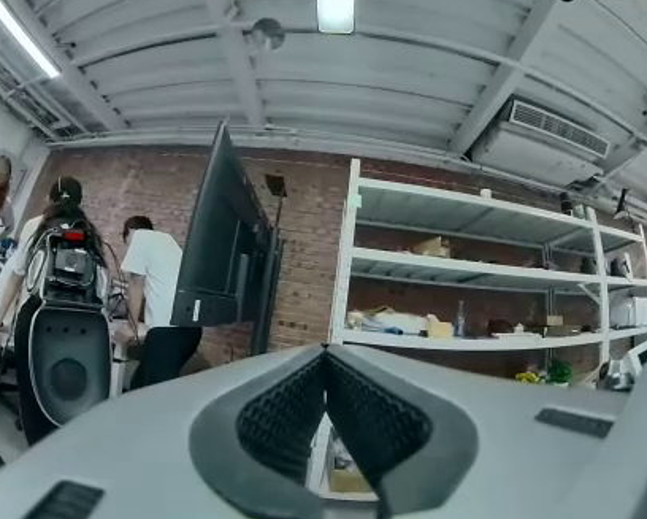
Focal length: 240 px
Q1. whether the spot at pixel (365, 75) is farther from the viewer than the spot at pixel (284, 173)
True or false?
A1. false

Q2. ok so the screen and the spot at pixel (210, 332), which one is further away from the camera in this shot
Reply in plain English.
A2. In this photo, of the screen and the spot at pixel (210, 332), the more distant one is the spot at pixel (210, 332).

